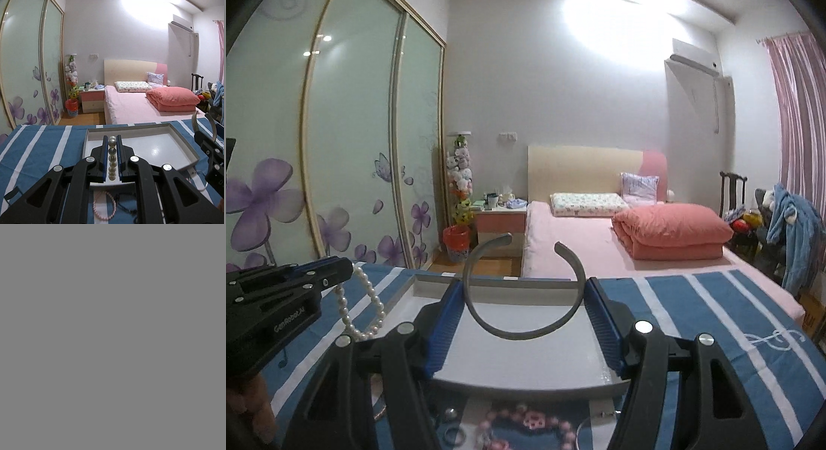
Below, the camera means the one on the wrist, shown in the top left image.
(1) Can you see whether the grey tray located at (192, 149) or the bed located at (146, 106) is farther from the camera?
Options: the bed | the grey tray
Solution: the bed
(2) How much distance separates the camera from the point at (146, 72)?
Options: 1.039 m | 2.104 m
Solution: 2.104 m
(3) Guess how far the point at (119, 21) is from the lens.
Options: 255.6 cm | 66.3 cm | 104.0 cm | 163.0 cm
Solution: 163.0 cm
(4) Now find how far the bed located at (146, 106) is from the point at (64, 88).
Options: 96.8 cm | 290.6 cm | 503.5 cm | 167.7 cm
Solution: 167.7 cm
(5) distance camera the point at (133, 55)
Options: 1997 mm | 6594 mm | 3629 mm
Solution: 1997 mm
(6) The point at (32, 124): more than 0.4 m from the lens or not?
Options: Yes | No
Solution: Yes
